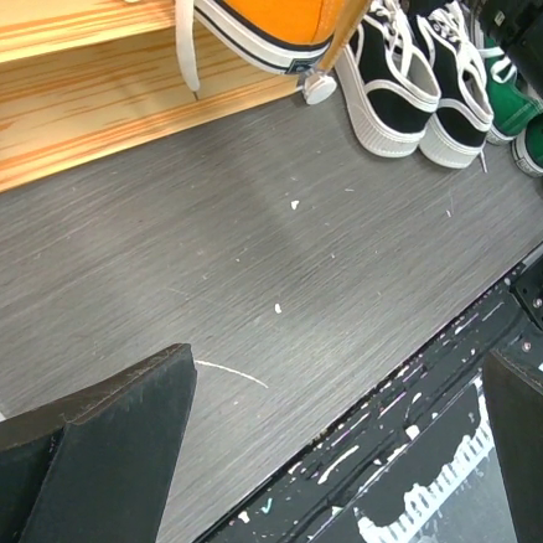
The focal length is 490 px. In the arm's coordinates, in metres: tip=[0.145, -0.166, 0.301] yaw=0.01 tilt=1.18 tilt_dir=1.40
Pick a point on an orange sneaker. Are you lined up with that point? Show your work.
Orange sneaker: pixel (283, 36)
Where the gripper would land if lowered vertically: (203, 399)
Gap right in the image ≈ 0.003 m
Gap up in the image ≈ 0.200 m
Image right, in the arm's axes = (cos(yaw), sin(yaw)) = (cos(0.01), sin(0.01)) = (1.000, 0.010)
Image up, in the arm's axes = (-sin(yaw), cos(yaw)) = (-0.010, 1.000)
Move = gap right * image right + gap up * image up = 0.003 * (1.000, 0.010) + 0.200 * (-0.010, 1.000) = (0.001, 0.200) m
New position = tip + move = (0.145, -0.166) + (0.001, 0.200) = (0.146, 0.034) m
Length of the move = sqrt(0.001^2 + 0.200^2) = 0.200 m
Lined up (within 0.02 m)? 0.200 >= 0.02, so no
